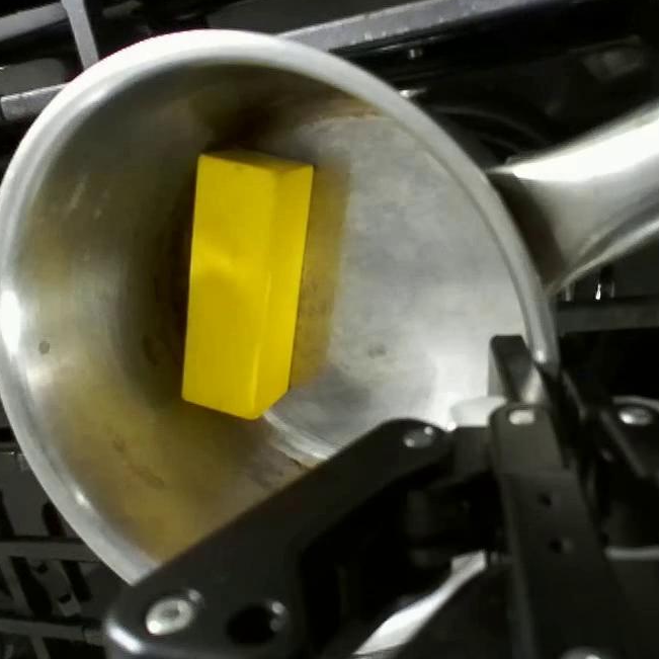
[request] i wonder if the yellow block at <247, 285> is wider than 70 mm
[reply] Nope.
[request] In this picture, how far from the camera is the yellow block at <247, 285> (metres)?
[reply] 0.22 m.
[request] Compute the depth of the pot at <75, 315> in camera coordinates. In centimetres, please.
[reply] 22 cm.
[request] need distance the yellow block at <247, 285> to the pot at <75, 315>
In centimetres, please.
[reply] 5 cm.
